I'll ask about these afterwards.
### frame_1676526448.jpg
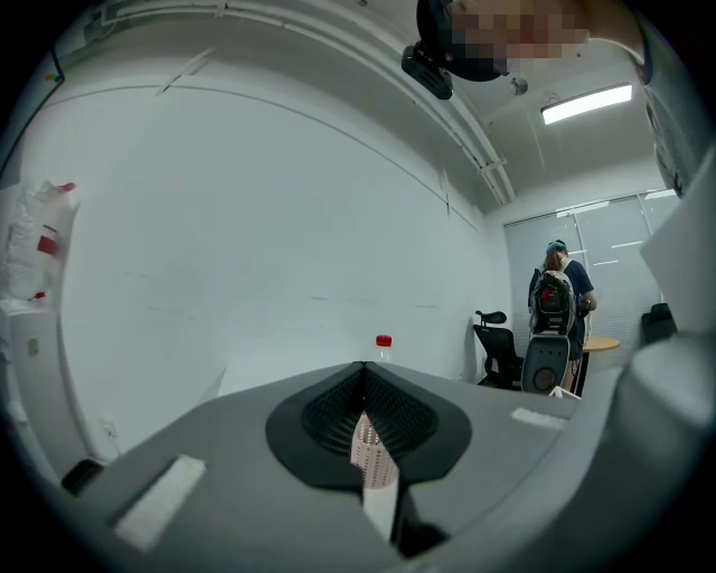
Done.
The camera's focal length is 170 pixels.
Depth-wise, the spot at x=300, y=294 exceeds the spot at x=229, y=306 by 0.154 m.
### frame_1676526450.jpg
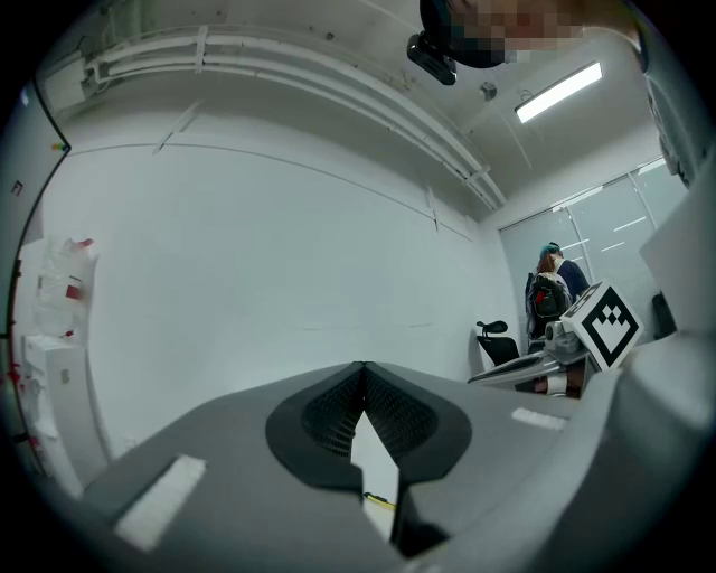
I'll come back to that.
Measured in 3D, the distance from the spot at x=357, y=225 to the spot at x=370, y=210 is 0.195 m.
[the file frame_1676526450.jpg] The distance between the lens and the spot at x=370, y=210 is 1.169 m.
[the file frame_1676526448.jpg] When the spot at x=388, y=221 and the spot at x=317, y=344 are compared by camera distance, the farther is the spot at x=388, y=221.
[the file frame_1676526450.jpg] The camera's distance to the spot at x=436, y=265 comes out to 1.414 m.
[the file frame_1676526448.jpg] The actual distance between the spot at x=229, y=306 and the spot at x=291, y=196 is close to 0.528 m.
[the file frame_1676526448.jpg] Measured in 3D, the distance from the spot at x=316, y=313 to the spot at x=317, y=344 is 0.134 m.
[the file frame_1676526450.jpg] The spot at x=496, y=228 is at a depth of 2.016 m.
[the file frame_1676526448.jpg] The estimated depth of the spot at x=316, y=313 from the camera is 0.715 m.
